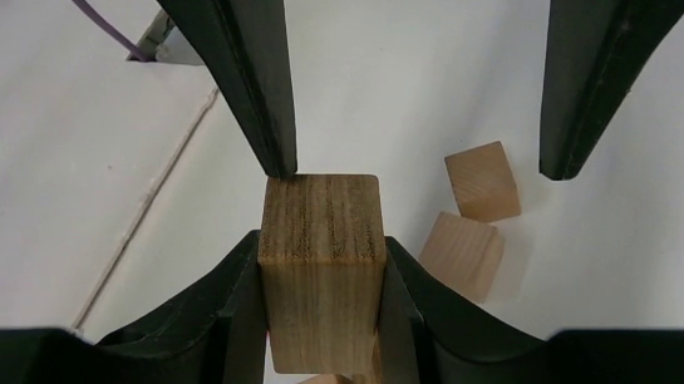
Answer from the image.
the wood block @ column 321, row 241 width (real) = 2.8 centimetres
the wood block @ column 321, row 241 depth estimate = 11.6 centimetres
